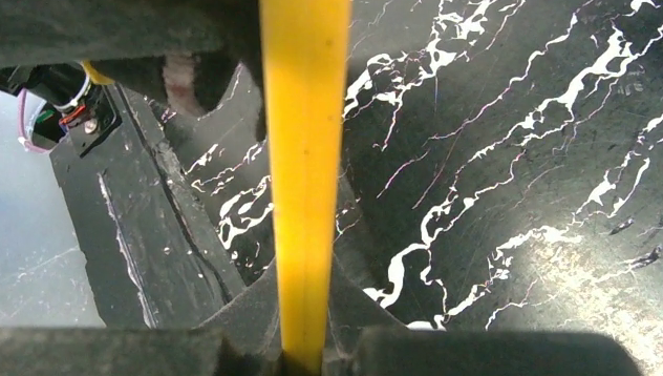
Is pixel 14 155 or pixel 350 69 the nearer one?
pixel 350 69

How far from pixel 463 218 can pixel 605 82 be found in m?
0.13

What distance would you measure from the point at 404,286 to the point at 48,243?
1.370 ft

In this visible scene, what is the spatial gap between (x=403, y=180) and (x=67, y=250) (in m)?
0.38

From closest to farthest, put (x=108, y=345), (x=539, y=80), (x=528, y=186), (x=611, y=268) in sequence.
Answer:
(x=108, y=345)
(x=611, y=268)
(x=528, y=186)
(x=539, y=80)

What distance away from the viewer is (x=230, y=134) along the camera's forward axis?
0.44 meters

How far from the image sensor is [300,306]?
6.9cm

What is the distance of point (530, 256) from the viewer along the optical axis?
0.958 ft

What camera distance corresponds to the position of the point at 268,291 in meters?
0.10

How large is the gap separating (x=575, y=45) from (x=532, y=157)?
0.09 metres

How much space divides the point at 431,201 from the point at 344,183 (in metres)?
0.07

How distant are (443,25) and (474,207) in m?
0.16

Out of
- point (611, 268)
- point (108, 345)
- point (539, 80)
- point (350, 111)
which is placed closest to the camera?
point (108, 345)

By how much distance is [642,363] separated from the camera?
25.1cm

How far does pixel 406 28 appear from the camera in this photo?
0.39 m

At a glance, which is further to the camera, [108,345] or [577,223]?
[577,223]

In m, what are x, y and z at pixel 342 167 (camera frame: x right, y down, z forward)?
(0.008, -0.017, 0.372)

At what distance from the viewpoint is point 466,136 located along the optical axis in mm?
337

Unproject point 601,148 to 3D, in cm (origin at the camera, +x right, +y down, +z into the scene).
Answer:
(17.2, -2.5, 29.6)

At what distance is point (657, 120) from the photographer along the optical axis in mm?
288

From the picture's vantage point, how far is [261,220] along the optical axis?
0.39 metres

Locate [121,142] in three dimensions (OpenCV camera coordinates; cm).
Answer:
(-24.1, -5.2, 50.7)

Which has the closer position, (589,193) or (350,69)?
(589,193)
